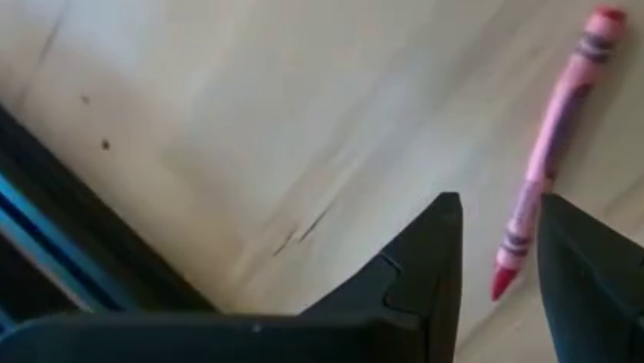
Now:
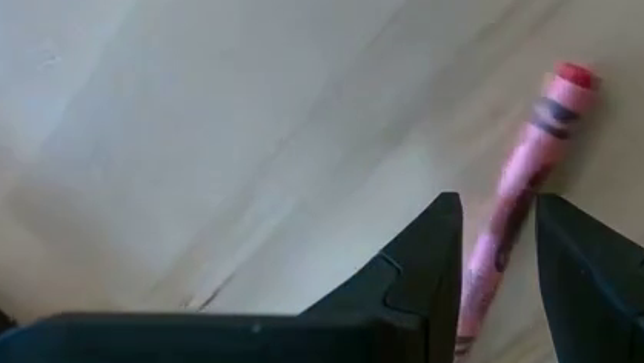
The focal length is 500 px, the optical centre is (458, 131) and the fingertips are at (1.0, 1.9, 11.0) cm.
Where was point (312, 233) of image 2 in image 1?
[395, 162]
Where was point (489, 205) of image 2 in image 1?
[542, 119]
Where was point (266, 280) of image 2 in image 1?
[357, 207]
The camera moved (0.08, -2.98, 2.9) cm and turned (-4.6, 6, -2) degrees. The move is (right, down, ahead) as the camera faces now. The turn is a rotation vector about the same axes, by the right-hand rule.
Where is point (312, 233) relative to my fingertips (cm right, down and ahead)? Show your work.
Match in image 1: (395, 162)
Lens distortion: small
Without the rotation = (395, 162) rotated by (4.6, -6, 2) degrees = (341, 119)
Parallax in y = 119 - 233 = -114 px
Pixels from centre = 119 - 131 = -12 px
Depth = (focal length × move down - pixels from centre × move ahead) / parallax = (500 × (-2.98) - (-12) × 2.9) / (-114) = (-1490 - (-34.8)) / (-114) = -1455.2 / (-114) = 12.8 cm
Right of the camera = (x - centre x) × depth / focal length = (312 - 458) × 12.8 / 500 = -3.7 cm
Down from the camera = (y - centre y) × depth / focal length = (233 - 131) × 12.8 / 500 = 2.6 cm
From the fingertips = (right, down, depth) - fingertips = (-3.7, 2.6, 12.8) - (1.0, 1.9, 11.0) = (-4.7, 0.7, 1.8) cm
Between the fingers? maybe
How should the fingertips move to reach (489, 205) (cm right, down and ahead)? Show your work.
Match in image 1: (542, 119)
Lens distortion: small
Without the rotation = (542, 119) rotated by (4.6, -6, 2) degrees = (490, 81)
Parallax in y = 81 - 205 = -124 px
Pixels from centre = 81 - 131 = -50 px
Depth = (focal length × move down - pixels from centre × move ahead) / parallax = (500 × (-2.98) - (-50) × 2.9) / (-124) = (-1490 - (-145)) / (-124) = -1345 / (-124) = 10.8 cm
Right of the camera = (x - centre x) × depth / focal length = (489 - 458) × 10.8 / 500 = 0.7 cm
Down from the camera = (y - centre y) × depth / focal length = (205 - 131) × 10.8 / 500 = 1.6 cm
From the fingertips = (right, down, depth) - fingertips = (0.7, 1.6, 10.8) - (1.0, 1.9, 11.0) = (-0.3, -0.3, -0.2) cm
Between the fingers? yes
